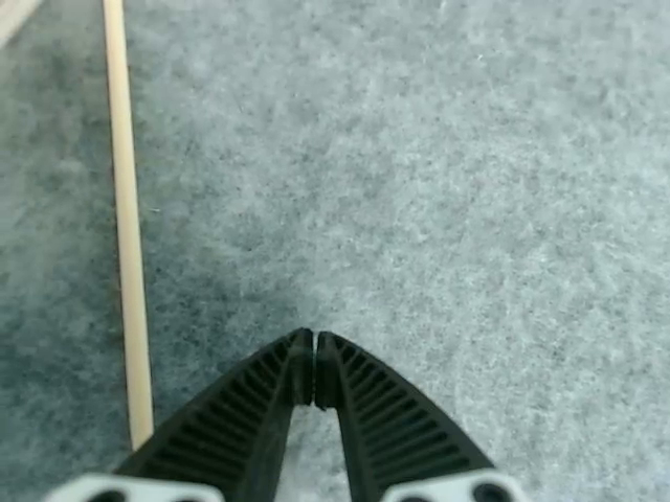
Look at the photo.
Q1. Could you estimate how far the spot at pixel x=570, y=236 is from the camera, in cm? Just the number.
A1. 16.7

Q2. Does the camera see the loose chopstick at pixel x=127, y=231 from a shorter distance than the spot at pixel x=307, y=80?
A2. Yes.

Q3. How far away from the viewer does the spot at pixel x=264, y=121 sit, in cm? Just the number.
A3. 15.9

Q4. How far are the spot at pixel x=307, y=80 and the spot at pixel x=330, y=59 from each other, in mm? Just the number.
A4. 13

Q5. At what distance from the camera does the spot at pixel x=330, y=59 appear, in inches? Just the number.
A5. 6.7

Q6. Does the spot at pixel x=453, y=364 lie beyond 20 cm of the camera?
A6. No.

